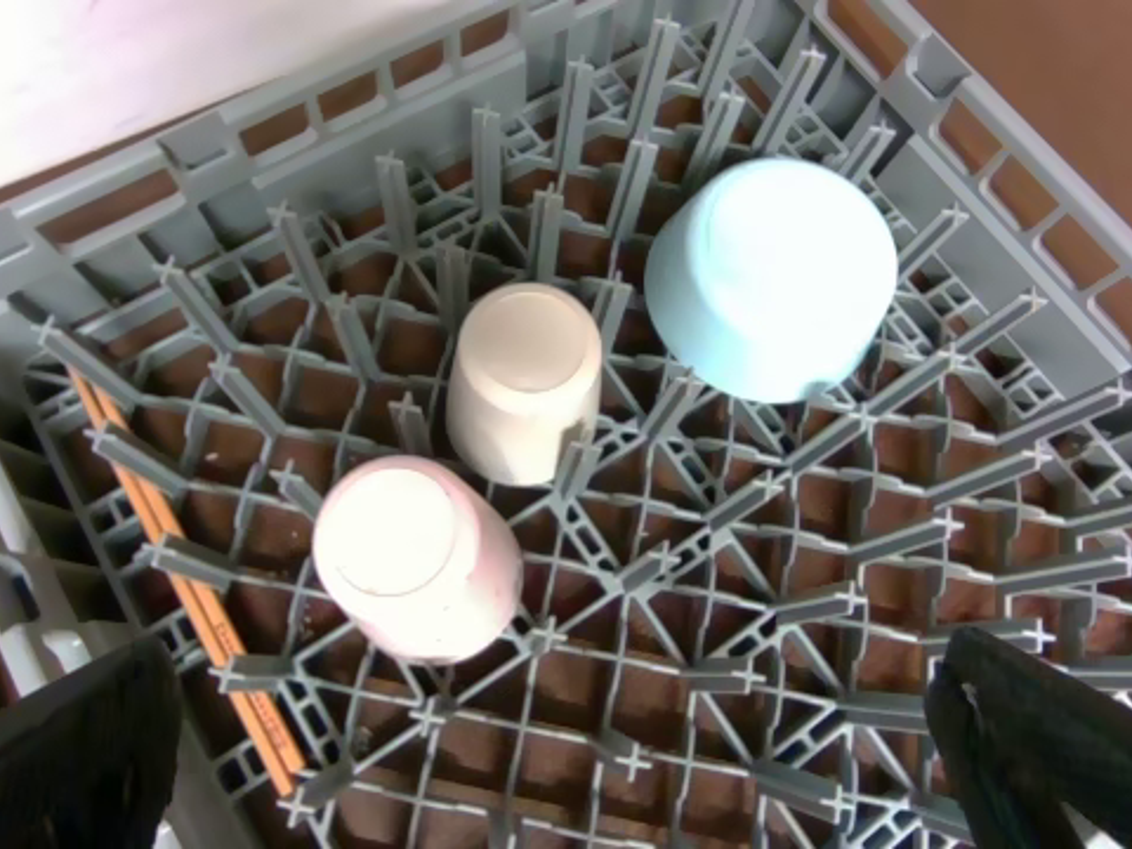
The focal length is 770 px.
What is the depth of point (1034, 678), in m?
0.078
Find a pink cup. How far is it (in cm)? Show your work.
Position in the image: (413, 555)
Endpoints: (354, 623), (479, 498)
Apparent span = √((479 - 354)² + (623 - 498)²) = 177 px
True span ≈ 5.8 cm
Depth = focal length · true span / apparent span = 770 · 5.8 / 177 = 25.2 cm
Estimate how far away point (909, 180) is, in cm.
42.0
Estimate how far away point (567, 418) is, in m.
0.309
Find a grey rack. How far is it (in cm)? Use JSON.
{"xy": [10, 310], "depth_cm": 35.3}
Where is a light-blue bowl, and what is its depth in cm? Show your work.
Position in the image: (767, 272)
Endpoints: (689, 366), (863, 193)
Apparent span = √((863 - 689)² + (366 - 193)²) = 245 px
True span ≈ 11.1 cm
Depth = focal length · true span / apparent span = 770 · 11.1 / 245 = 34.9 cm
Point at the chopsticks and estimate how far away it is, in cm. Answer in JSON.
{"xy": [211, 623], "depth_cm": 34.2}
